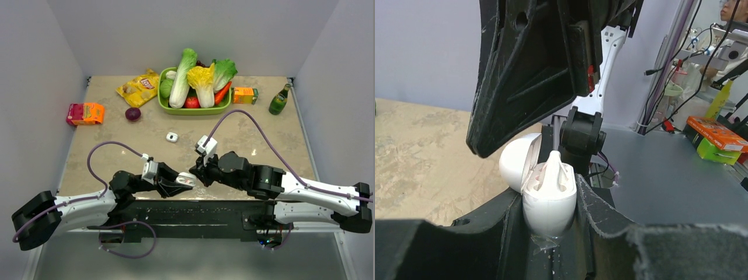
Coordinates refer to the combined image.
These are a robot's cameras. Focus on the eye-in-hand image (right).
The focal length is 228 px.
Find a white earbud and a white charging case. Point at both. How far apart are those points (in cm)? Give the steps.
White earbud: pixel (554, 168), depth ≈ 11.5 cm
White charging case: pixel (548, 205), depth ≈ 9.2 cm
Offset in the image plane ≈ 1.3 cm
Depth offset = 11.5 - 9.2 = 2.3 cm
Total distance = √(offset in the image plane² + depth offset²) = √(1.3² + 2.3²) = 2.6 cm
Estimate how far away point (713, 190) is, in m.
0.558
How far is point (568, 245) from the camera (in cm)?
36.1
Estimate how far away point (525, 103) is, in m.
0.149
